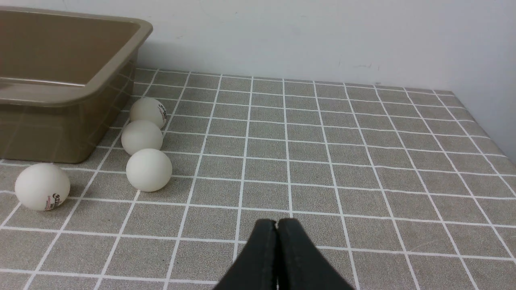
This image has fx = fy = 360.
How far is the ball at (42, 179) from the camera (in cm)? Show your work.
True span ~ 3.9 cm
Endpoints: (42, 163), (42, 210)
Span in the image = 210 - 163 = 47 px
Distance from the camera = focal length * true span / span in the image = 360 * 3.9 / 47 = 29.9 cm
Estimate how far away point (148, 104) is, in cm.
41.0
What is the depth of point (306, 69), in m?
0.57
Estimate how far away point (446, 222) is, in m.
0.35
